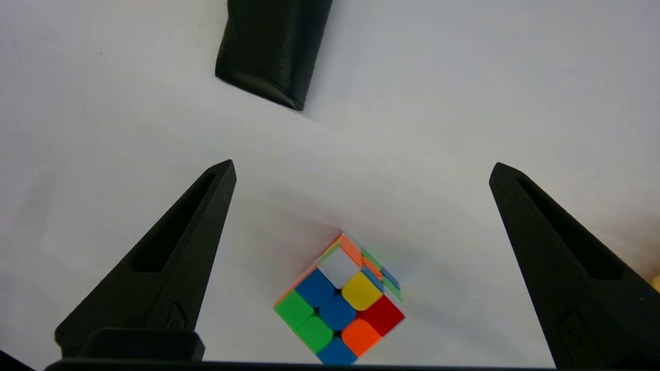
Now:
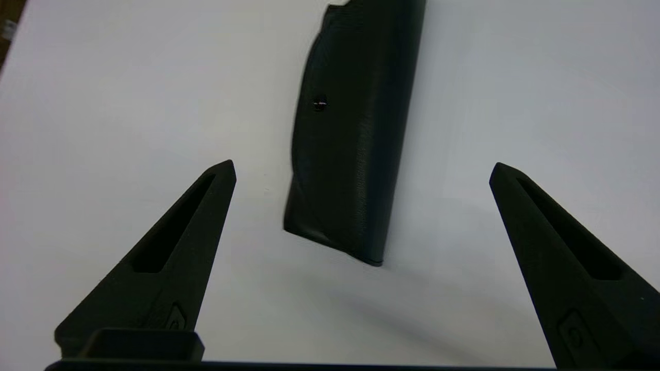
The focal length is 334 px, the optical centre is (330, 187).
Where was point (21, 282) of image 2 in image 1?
out of view
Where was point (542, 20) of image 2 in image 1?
out of view
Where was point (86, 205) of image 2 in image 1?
out of view
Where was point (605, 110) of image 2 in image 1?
[473, 23]
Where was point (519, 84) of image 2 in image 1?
out of view
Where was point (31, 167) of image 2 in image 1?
out of view
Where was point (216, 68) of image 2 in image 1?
out of view
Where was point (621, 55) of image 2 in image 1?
out of view
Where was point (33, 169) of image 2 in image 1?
out of view
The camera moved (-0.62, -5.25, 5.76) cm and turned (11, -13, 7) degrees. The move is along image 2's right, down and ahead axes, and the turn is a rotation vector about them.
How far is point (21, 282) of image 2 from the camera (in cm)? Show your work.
In image 1: out of view, so can't triangulate
Estimated depth ≈ 34.1 cm
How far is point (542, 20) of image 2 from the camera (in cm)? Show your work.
In image 1: out of view, so can't triangulate
Estimated depth ≈ 22.8 cm
